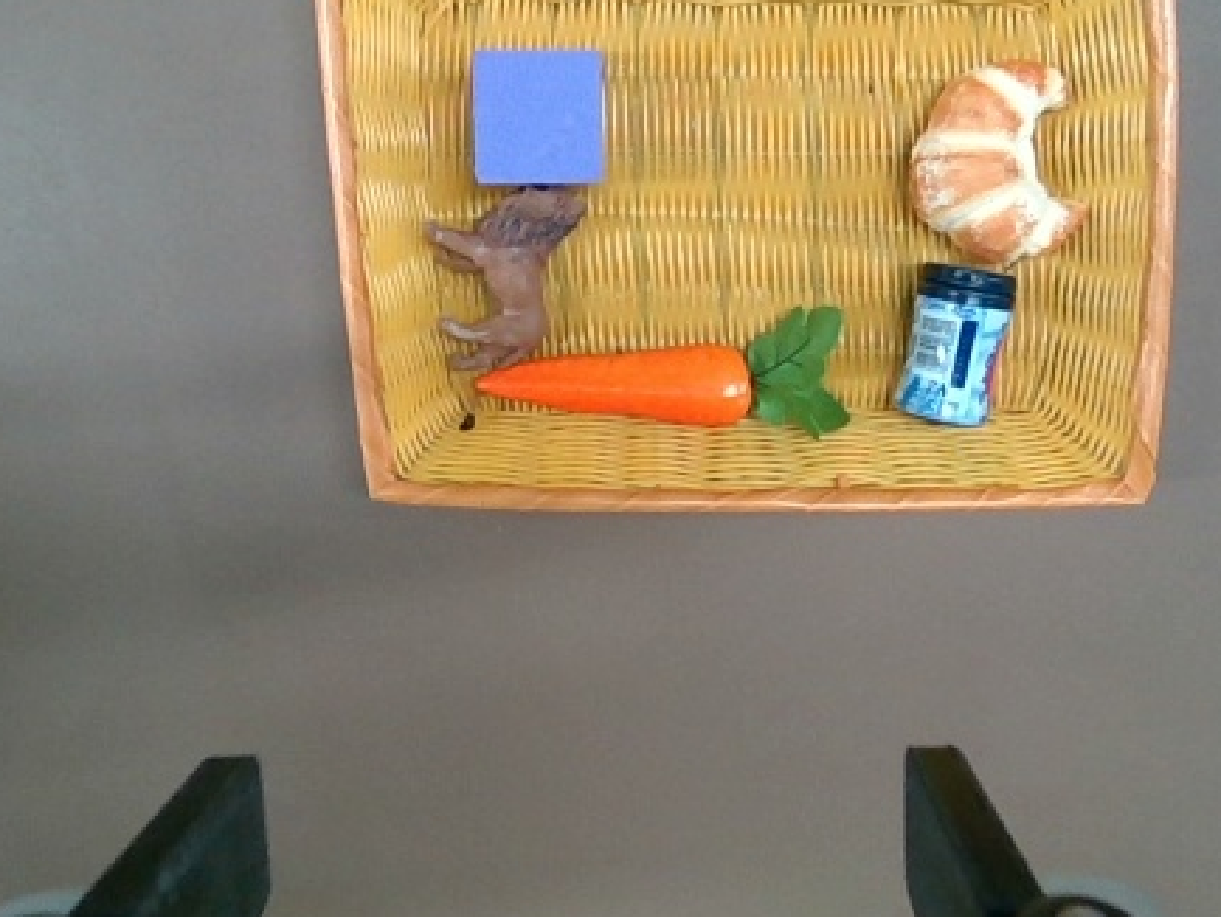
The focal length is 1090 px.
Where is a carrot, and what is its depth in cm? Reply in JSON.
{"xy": [707, 386], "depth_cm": 56.4}
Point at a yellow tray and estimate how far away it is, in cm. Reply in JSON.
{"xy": [783, 35], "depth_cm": 55.6}
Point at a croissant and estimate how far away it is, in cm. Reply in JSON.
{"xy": [977, 189], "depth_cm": 53.4}
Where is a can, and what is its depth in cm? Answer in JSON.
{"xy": [966, 302], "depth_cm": 54.5}
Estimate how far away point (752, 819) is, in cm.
63.7
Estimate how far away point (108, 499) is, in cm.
61.0
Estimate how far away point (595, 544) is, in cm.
60.9
